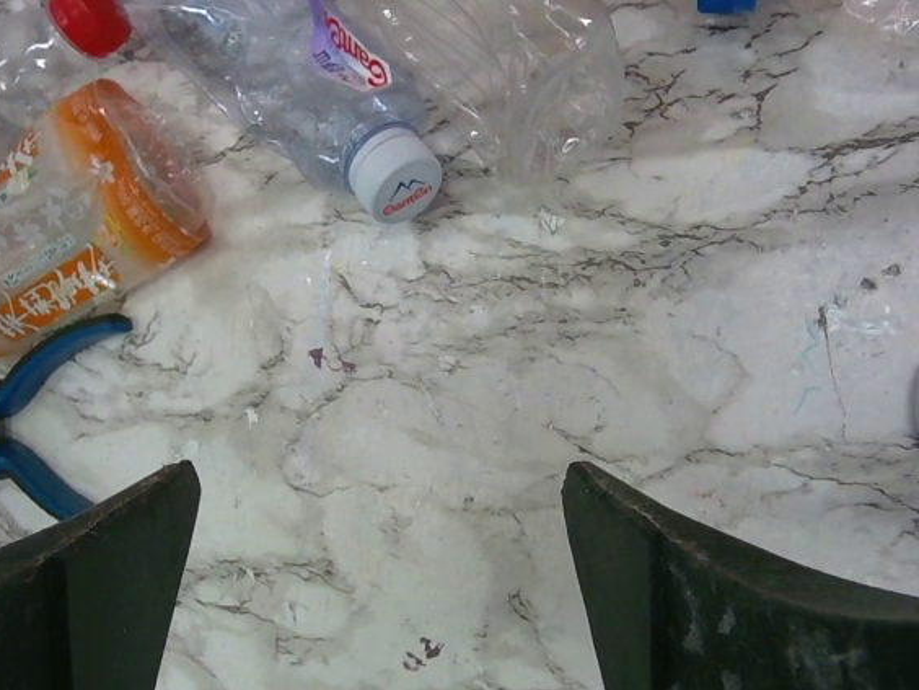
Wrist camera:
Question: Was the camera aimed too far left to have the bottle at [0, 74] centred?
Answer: No

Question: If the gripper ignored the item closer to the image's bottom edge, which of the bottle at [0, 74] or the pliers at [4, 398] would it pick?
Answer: The bottle

